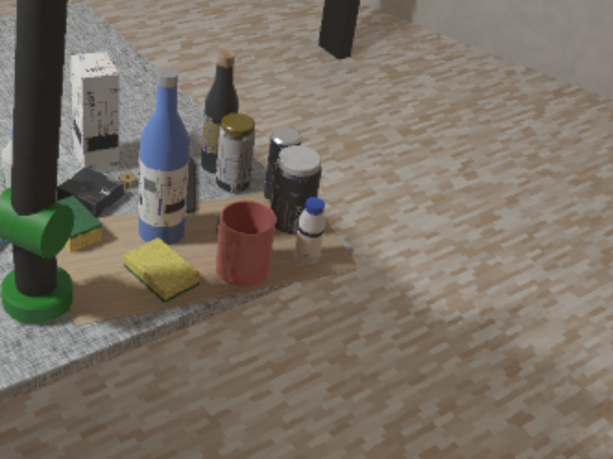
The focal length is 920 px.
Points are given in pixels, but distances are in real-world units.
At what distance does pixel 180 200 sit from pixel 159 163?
0.085 meters

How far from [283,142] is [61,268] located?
41.6 centimetres

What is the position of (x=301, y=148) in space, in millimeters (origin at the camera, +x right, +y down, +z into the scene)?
(-8, -135, 1513)

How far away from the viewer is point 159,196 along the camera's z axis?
1423 millimetres

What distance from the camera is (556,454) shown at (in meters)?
2.058

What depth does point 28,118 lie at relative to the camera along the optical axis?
1151 mm

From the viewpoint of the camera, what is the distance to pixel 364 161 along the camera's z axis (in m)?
2.864

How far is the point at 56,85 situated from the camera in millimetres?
1143

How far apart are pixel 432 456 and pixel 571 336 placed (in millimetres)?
579

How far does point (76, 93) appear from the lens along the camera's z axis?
1546 millimetres

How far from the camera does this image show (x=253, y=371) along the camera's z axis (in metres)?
2.133

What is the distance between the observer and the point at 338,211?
2648 millimetres

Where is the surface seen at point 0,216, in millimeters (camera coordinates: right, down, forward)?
(-412, -18, 1233)

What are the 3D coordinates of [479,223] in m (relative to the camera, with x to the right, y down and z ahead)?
(0.505, -0.017, 2.685)

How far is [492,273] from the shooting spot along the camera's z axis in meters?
2.516
